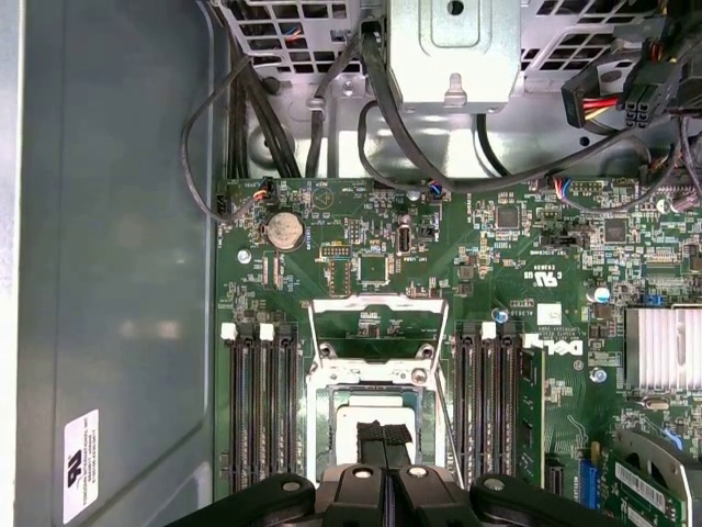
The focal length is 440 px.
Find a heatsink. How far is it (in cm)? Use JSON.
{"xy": [664, 349], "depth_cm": 22.3}
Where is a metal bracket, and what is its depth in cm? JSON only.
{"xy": [452, 48], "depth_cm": 16.0}
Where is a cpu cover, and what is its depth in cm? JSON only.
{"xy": [378, 300], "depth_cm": 23.8}
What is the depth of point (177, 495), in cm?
20.4
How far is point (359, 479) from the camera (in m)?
0.10
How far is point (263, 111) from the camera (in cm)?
25.3
